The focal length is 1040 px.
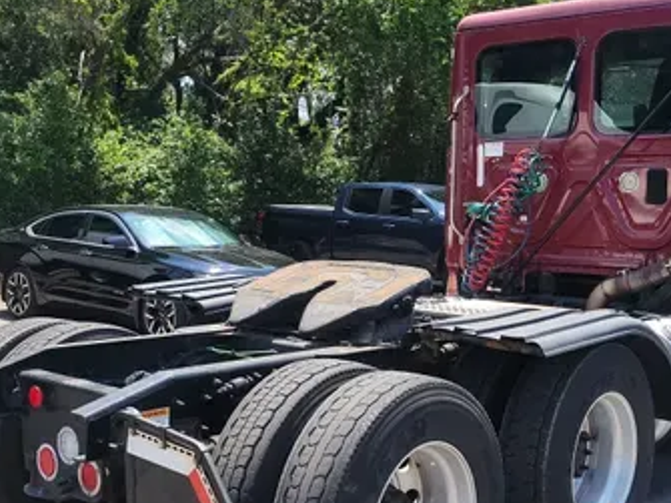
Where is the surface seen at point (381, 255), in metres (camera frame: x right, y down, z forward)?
(0.66, 0.06, 15.01)

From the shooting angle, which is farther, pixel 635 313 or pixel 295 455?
pixel 635 313

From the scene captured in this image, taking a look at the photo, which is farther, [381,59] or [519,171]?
[381,59]

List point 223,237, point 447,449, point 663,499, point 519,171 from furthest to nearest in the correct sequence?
point 223,237, point 519,171, point 663,499, point 447,449

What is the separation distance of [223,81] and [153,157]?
4.55 meters

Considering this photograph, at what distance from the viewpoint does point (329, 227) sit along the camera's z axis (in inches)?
613

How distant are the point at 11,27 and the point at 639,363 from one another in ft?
49.8

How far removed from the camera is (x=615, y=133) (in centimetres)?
649

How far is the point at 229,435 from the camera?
11.6 feet

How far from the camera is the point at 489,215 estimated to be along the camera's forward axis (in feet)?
22.5

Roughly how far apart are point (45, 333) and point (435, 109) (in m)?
16.3

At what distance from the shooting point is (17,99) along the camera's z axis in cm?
1858

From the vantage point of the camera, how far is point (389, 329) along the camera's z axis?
4.80 meters

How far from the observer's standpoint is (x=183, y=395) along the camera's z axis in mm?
3926

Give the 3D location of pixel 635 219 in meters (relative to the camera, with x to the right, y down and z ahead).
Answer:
(1.85, -0.20, 6.40)

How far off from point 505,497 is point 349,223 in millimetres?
11230

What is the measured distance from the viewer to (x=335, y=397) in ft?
11.8

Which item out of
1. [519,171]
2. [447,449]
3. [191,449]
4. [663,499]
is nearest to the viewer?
[191,449]

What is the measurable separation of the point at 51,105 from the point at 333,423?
15427mm

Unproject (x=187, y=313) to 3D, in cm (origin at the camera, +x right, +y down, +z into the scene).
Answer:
(-81, 34, 570)

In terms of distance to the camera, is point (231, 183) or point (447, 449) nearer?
point (447, 449)

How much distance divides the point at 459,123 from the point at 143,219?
5.36 meters

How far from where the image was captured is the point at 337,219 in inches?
609
